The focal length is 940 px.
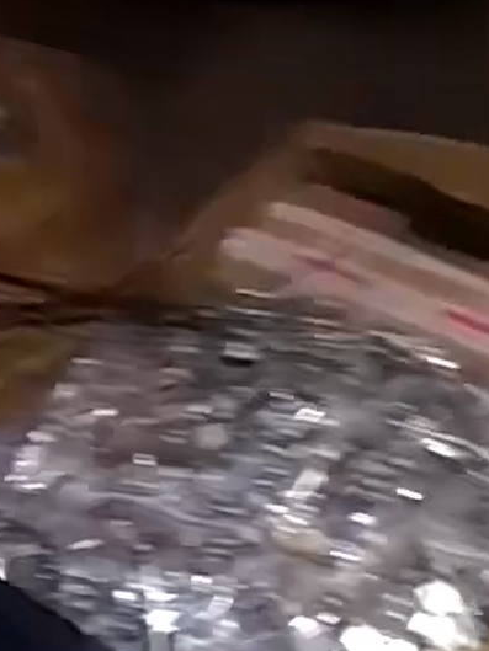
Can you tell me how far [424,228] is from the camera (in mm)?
1067

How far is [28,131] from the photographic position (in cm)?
123.8

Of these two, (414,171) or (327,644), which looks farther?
(414,171)

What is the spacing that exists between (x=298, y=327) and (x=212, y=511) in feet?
0.547

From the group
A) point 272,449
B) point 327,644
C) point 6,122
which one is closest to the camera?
point 327,644

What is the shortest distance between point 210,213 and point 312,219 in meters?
0.225

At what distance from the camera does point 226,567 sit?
1.963 ft

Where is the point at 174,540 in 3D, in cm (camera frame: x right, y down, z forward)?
(-4.8, 14.6, 62.4)

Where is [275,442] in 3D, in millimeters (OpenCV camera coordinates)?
(22, 82, 657)

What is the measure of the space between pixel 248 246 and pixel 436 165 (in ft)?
0.704

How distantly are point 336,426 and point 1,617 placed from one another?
422mm

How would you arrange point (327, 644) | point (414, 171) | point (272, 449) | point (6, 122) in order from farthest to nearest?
point (6, 122) > point (414, 171) > point (272, 449) > point (327, 644)

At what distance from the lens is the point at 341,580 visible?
1.929 feet

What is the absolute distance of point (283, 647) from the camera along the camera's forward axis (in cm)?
58.7

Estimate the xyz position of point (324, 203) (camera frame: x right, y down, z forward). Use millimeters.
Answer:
(93, -137, 1130)

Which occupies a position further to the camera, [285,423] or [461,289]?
[461,289]

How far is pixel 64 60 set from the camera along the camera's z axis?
129.5cm

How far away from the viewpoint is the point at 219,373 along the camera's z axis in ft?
2.322

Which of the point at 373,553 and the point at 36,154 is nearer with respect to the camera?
the point at 373,553

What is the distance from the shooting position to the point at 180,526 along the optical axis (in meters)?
0.631

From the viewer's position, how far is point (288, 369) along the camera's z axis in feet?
2.264

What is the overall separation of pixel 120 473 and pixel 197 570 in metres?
0.095

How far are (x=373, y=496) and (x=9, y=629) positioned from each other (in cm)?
38.7
